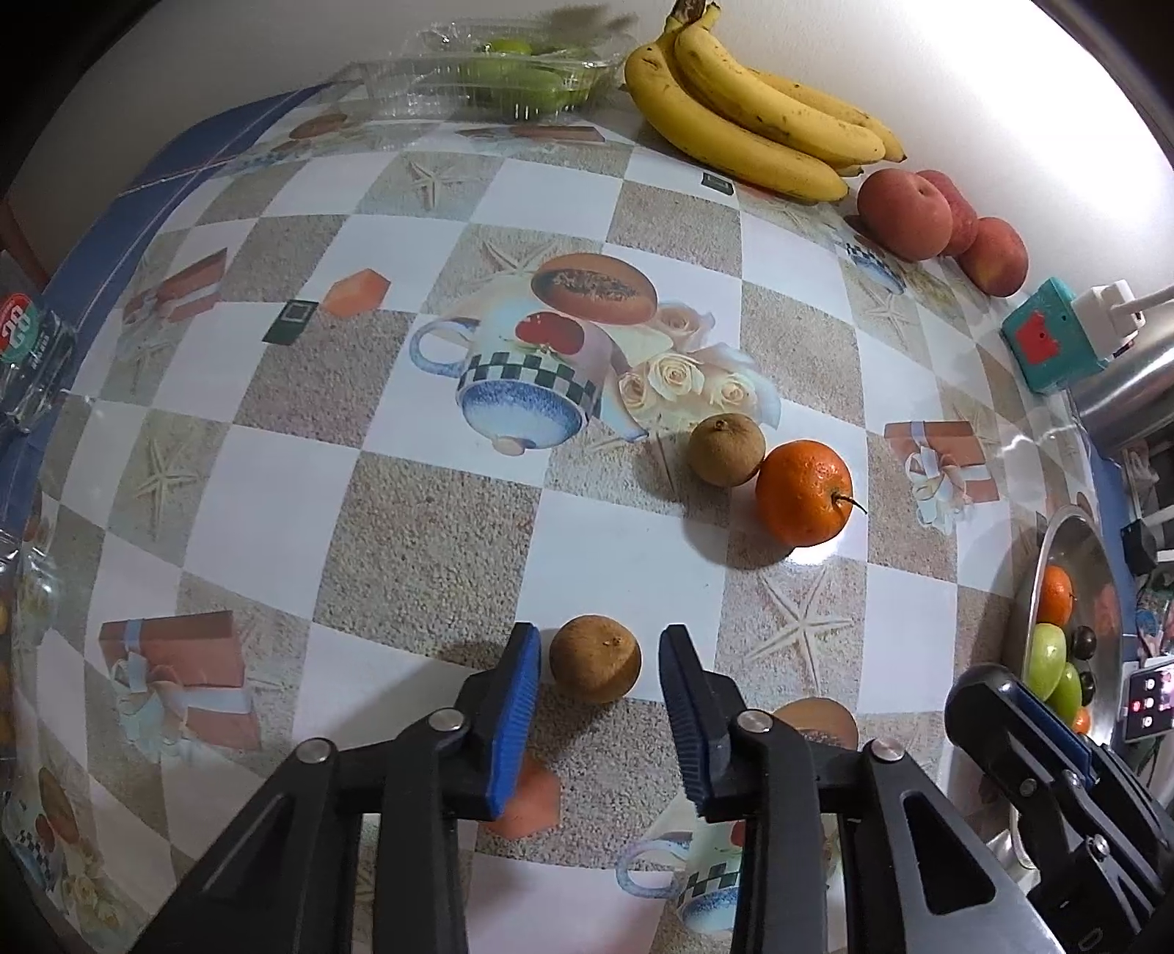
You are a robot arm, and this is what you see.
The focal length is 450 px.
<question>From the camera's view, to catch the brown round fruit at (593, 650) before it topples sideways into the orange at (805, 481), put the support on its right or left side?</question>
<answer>Right</answer>
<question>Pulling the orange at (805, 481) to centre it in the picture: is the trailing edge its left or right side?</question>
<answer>Right</answer>
